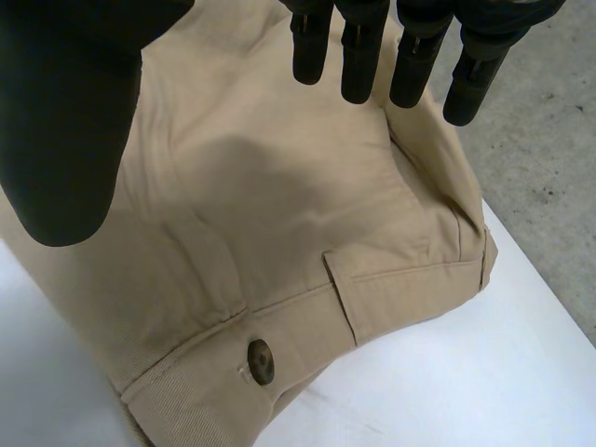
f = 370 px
As far as I can tell, the spot at (24, 309) is 13.2 centimetres from the camera.
Between the spot at (87, 346) and the spot at (172, 323), the distance is 3.3 centimetres.
In terms of distance to the camera, between the spot at (87, 346) and the spot at (529, 182) the larger belongs to the spot at (529, 182).
The z-distance from the camera to the spot at (172, 323) is 15.6 centimetres.
As far as I can tell, the spot at (74, 380) is 13.0 centimetres from the camera.
The distance between the lens and the spot at (277, 403) is 17.0 centimetres.
